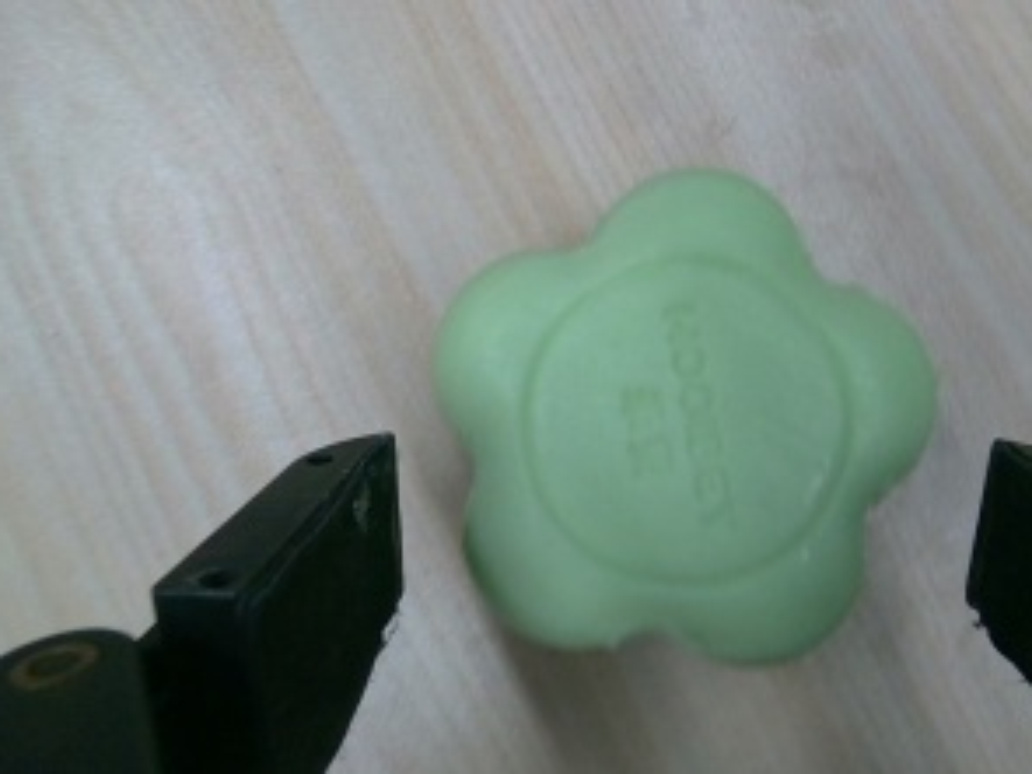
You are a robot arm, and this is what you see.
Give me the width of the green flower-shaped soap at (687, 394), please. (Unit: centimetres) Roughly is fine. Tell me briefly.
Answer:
The green flower-shaped soap at (687, 394) is approximately 6 cm in width.
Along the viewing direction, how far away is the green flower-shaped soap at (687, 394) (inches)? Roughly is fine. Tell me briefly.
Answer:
From the viewpoint of this photo, the green flower-shaped soap at (687, 394) is 3 in away.
